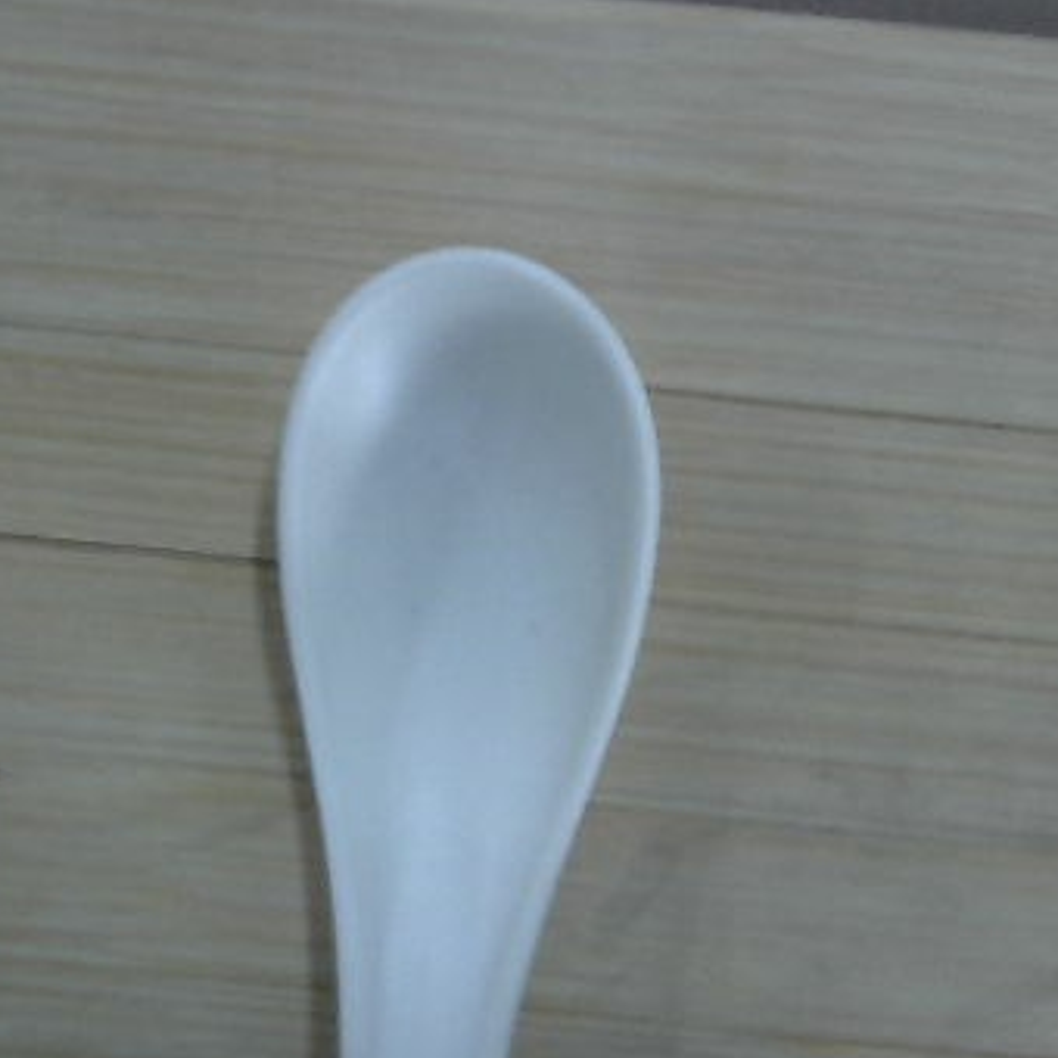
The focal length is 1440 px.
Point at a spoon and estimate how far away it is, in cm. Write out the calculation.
Pixel: (468, 465)
Opposite edges: (300, 692), (623, 692)
Size in the image = 623 - 300 = 323 px
True size ≈ 3.4 cm
Depth = focal length · true size / size in the image = 1440 · 3.4 / 323 = 15.2 cm
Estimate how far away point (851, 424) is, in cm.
15.3
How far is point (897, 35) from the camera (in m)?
0.152
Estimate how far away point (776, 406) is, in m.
0.153
